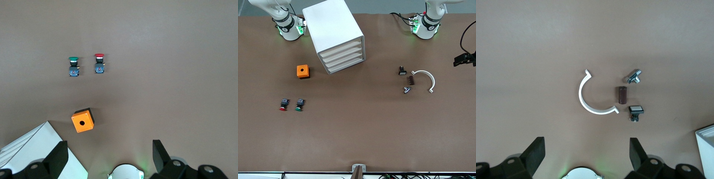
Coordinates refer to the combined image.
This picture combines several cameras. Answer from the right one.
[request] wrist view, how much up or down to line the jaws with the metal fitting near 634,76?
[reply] Offset is 0.082 m up.
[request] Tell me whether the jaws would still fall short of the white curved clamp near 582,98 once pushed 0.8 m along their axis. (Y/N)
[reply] N
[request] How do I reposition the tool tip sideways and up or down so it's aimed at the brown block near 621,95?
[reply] 0.102 m to the right and 0.016 m up, roughly.
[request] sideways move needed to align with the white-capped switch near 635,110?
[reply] For the white-capped switch near 635,110: 0.157 m to the right.
